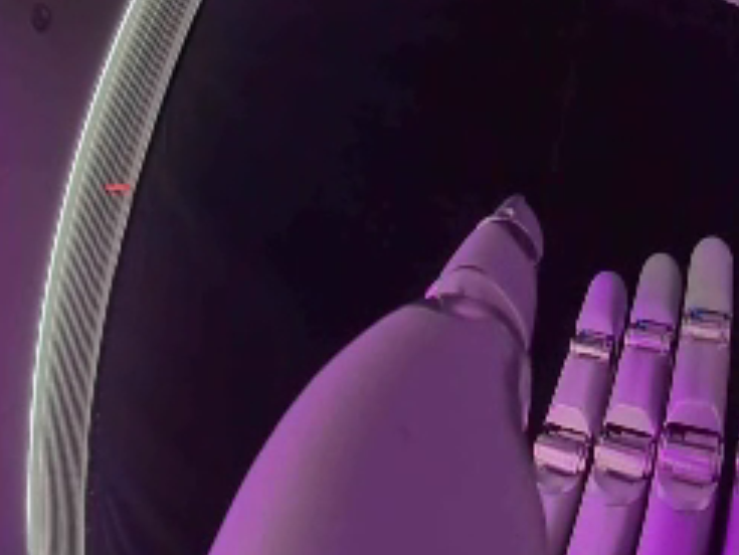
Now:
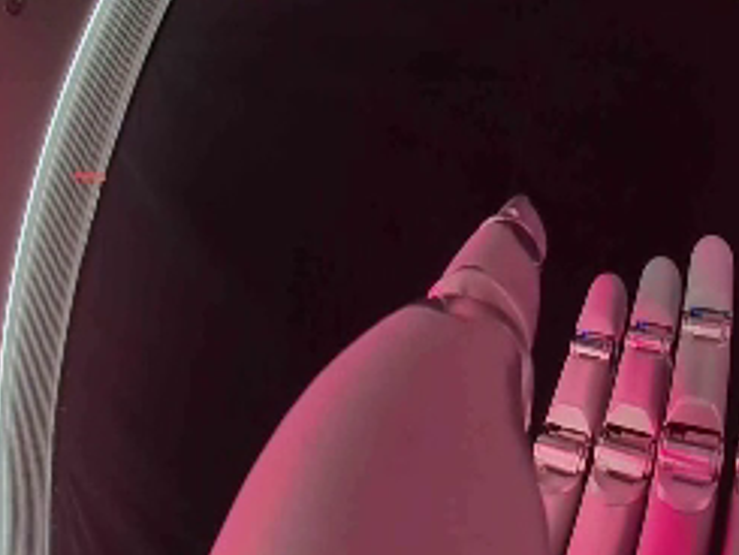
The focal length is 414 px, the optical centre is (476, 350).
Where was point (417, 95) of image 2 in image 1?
[453, 107]
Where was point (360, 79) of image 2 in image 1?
[394, 91]
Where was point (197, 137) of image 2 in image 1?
[229, 148]
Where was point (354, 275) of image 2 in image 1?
[393, 290]
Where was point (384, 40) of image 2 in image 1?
[417, 51]
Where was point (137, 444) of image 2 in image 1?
[173, 454]
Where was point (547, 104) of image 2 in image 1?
[584, 117]
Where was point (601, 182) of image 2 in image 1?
[640, 197]
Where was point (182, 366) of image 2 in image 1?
[219, 377]
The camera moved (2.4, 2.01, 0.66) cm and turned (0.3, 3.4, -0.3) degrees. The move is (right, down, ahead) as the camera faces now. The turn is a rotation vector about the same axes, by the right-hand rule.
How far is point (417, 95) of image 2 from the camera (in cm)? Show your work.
Match in image 1: (453, 107)
Lens distortion: too large to triangulate
Depth ≈ 66.4 cm
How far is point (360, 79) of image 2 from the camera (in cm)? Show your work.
Match in image 1: (394, 91)
Lens distortion: too large to triangulate
Depth ≈ 70.4 cm
